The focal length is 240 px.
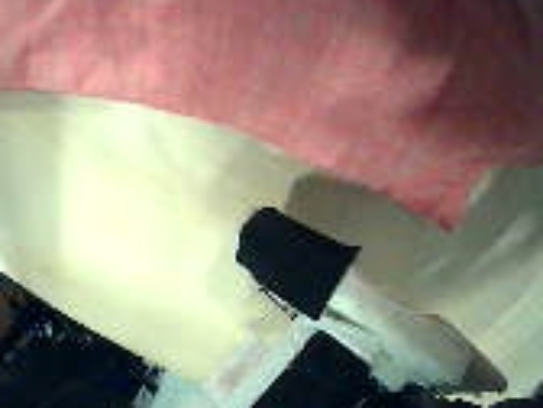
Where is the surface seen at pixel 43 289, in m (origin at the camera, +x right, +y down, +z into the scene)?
(-0.167, 0.063, 0.120)

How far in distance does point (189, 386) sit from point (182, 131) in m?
0.20

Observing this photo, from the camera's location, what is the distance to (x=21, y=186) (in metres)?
0.08

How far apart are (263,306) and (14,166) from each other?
5.43 inches

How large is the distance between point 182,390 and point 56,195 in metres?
0.18

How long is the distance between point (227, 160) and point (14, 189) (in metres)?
0.11

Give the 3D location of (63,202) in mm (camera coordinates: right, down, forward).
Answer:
(-91, -4, 82)

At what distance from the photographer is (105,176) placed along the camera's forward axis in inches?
3.00

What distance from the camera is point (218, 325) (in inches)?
4.54

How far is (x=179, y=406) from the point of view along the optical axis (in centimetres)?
14.5

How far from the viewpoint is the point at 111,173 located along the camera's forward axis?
0.249 ft

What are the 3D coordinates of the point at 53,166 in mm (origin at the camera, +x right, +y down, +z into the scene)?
(-87, -20, 74)

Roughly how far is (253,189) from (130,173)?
0.143ft

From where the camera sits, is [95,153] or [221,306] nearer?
[95,153]

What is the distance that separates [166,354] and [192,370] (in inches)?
0.99

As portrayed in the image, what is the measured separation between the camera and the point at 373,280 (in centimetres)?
9.4

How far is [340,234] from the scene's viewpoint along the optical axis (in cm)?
8.5

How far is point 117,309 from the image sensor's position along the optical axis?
0.12m

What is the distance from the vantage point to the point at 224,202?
81 mm

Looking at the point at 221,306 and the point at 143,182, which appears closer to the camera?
the point at 143,182

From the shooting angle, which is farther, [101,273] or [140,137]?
[101,273]
